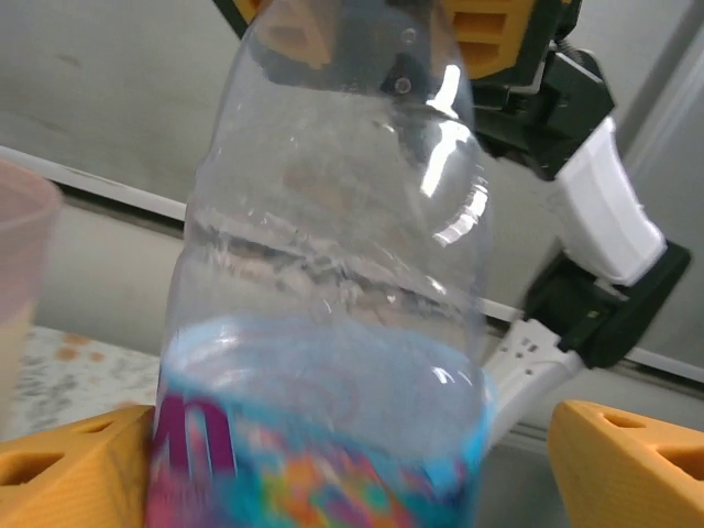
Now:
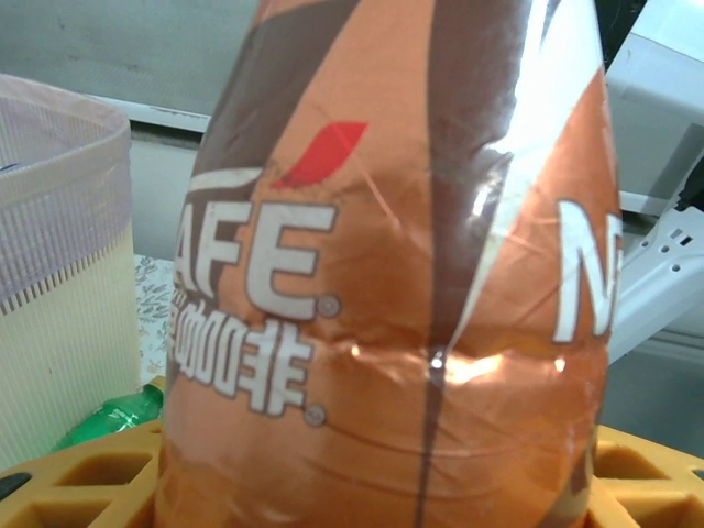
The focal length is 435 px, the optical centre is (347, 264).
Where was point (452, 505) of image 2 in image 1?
out of view
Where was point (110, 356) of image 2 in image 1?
out of view
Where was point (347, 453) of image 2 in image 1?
out of view
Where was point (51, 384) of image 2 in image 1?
out of view
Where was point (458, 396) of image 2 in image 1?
out of view
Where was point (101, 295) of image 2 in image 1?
out of view
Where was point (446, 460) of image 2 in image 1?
out of view
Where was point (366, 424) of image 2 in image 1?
out of view
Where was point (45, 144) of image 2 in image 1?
out of view
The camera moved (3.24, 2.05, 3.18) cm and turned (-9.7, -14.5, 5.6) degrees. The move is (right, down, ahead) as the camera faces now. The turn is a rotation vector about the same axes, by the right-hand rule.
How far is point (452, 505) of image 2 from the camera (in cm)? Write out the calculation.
In image 1: out of view, so can't triangulate
Depth by eye ≈ 4.9 cm
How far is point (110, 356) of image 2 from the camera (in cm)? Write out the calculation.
In image 1: out of view, so can't triangulate
Depth by eye ≈ 43.5 cm
